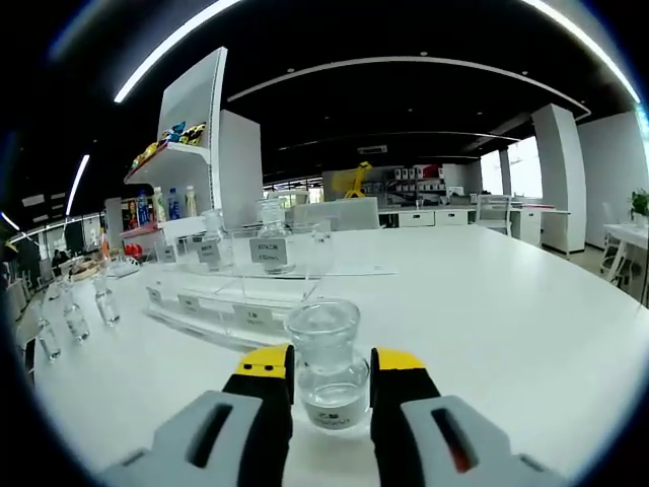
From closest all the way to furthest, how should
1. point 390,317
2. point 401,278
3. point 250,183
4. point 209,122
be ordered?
point 390,317, point 401,278, point 209,122, point 250,183

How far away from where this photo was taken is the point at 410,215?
2.202 m

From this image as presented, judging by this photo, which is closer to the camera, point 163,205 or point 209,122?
point 163,205

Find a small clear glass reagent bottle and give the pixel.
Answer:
(325,340)

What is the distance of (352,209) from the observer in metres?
1.095

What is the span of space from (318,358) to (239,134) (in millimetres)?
3695

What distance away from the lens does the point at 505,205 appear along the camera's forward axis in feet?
5.943

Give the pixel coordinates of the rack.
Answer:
[229, 296]

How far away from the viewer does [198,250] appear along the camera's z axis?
0.903ft

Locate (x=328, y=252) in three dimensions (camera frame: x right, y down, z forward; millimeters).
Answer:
(-6, 8, 248)

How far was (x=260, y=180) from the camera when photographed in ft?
11.417

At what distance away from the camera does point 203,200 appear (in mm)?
1015

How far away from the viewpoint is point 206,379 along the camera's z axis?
14.9 cm

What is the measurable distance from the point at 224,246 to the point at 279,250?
9.5 centimetres

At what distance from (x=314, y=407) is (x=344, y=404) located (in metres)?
0.016

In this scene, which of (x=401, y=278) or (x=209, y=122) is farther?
(x=209, y=122)

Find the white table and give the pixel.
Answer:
(527, 314)

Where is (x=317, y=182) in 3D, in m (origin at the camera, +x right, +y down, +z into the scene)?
(-0.417, -1.706, 5.638)

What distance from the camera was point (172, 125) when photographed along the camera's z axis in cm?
102.2

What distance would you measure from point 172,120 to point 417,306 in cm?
177.5
